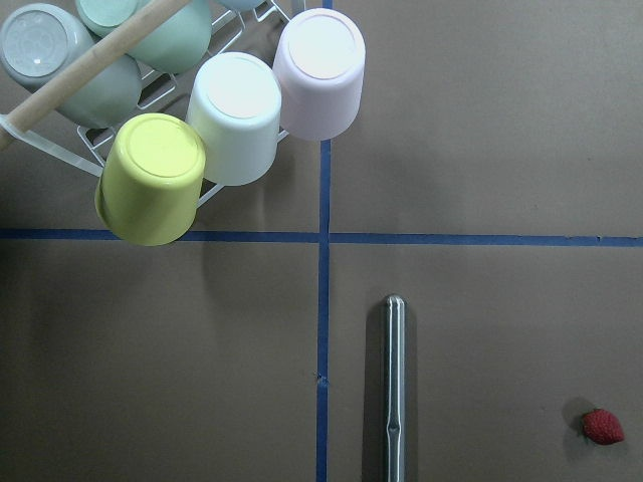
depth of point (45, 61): 30.1 cm
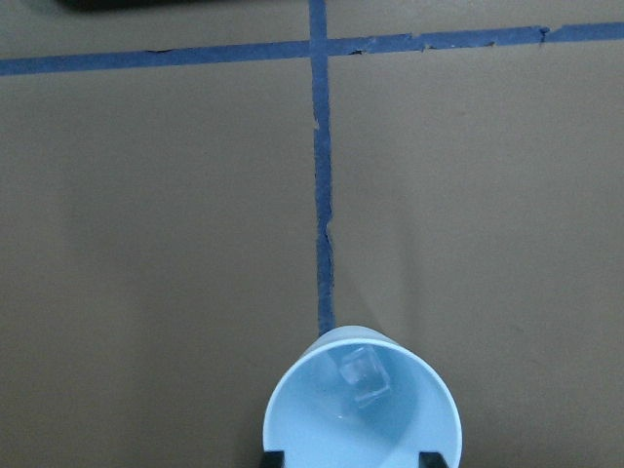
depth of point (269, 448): 17.9 cm
